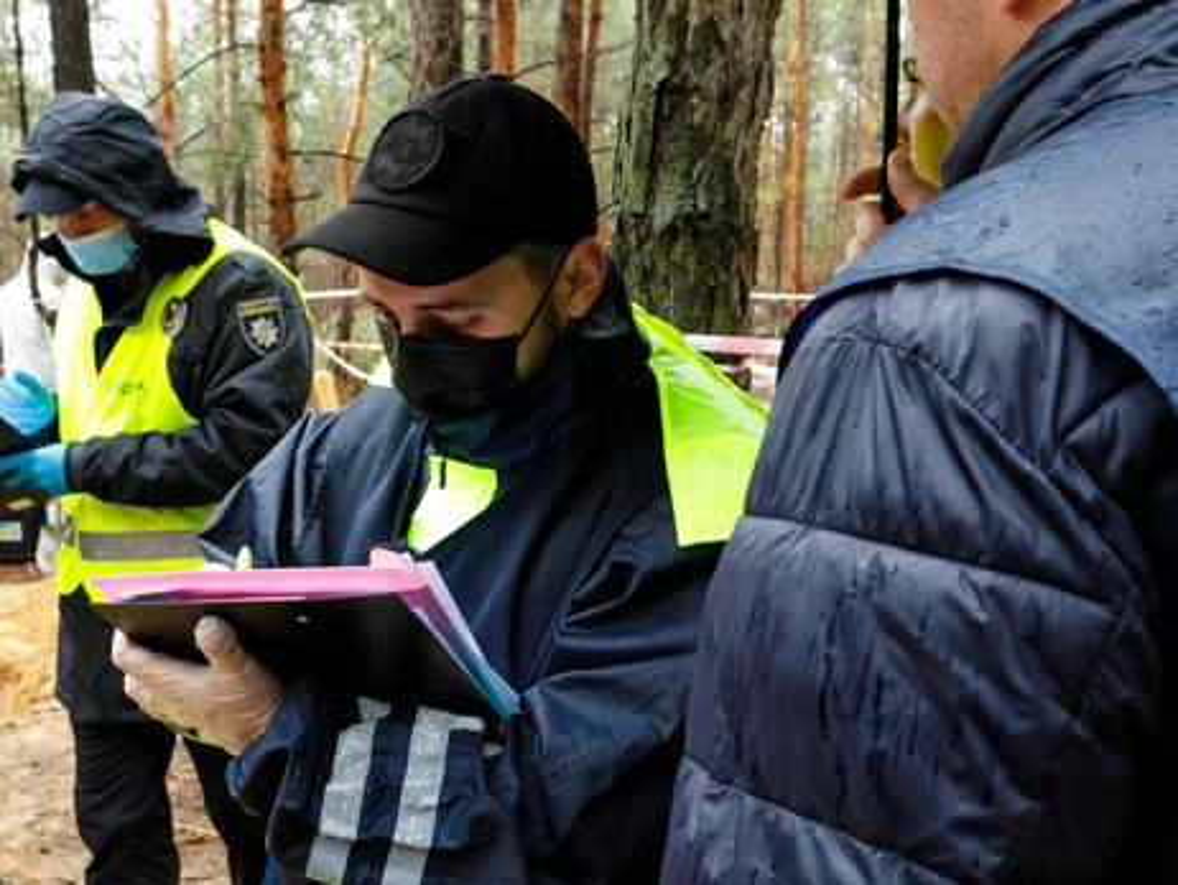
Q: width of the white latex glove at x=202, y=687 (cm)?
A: 9
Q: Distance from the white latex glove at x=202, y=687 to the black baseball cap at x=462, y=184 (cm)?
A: 42
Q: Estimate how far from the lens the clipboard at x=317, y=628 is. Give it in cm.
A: 128
